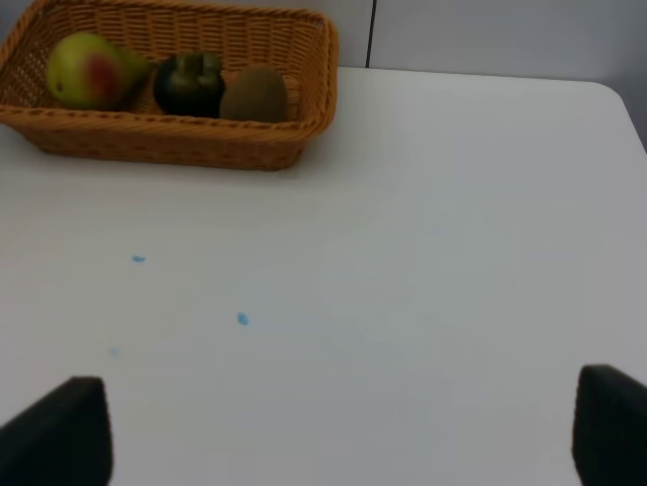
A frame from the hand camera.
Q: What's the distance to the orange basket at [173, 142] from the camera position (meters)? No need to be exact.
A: Depth: 0.54 meters.
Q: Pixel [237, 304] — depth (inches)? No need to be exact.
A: 19 inches from the camera.
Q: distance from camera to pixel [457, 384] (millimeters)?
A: Looks like 441 millimeters.
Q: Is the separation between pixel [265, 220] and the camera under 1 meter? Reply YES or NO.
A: YES
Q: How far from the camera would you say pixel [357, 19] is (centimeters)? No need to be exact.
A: 67 centimeters, roughly.
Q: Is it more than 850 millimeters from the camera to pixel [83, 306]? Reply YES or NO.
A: NO
